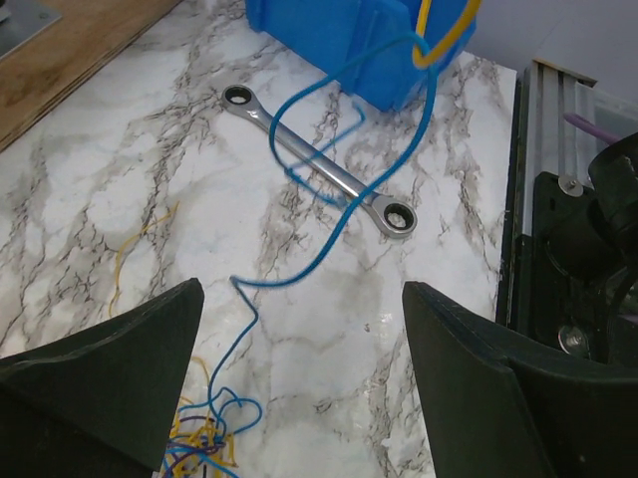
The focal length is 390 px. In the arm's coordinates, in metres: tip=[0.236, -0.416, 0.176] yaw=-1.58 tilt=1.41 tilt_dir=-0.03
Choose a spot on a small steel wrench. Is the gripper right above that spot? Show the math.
Small steel wrench: at (240, 100)
Going straight down, the gripper lands at: (275, 378)
Gap right in the image ~ -0.053 m
Gap up in the image ~ 0.271 m
Image right, in the arm's axes = (cos(yaw), sin(yaw)) = (cos(-1.58), sin(-1.58)) = (-0.009, -1.000)
Image up, in the arm's axes = (-sin(yaw), cos(yaw)) = (1.000, -0.009)
Move = gap right * image right + gap up * image up = -0.053 * (-0.009, -1.000) + 0.271 * (1.000, -0.009) = (0.271, 0.051) m
New position = tip + move = (0.236, -0.416) + (0.271, 0.051) = (0.507, -0.365) m
Distance to move = sqrt(0.271**2 + 0.051**2) = 0.276 m
Lined up (within 0.02 m)? 0.276 >= 0.02, so no
